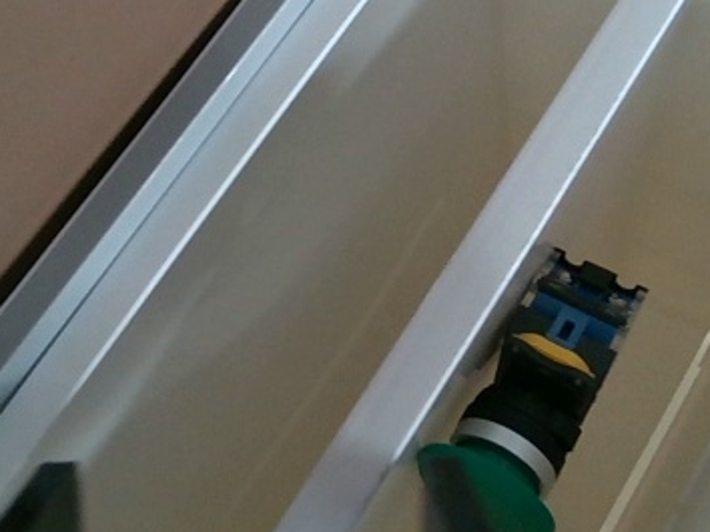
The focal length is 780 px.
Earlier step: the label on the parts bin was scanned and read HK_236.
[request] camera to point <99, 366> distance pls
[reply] 169mm
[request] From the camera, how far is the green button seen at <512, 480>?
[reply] 185mm
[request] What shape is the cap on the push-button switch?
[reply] The cap is rounded, like a mushroom head.
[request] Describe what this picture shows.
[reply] A wrist camera looks down at a push-button switch lying beside a pale rail in what looks like a beige compartment, with blurry dark gripper tips at the bottom edge.
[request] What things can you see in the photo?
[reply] There is a push-button switch, pale metal-looking rails, a beige surface, and dark gripper tips at the bottom edge.
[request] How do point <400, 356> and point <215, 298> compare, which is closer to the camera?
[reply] Point <400, 356>
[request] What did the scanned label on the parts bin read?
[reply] HK_236
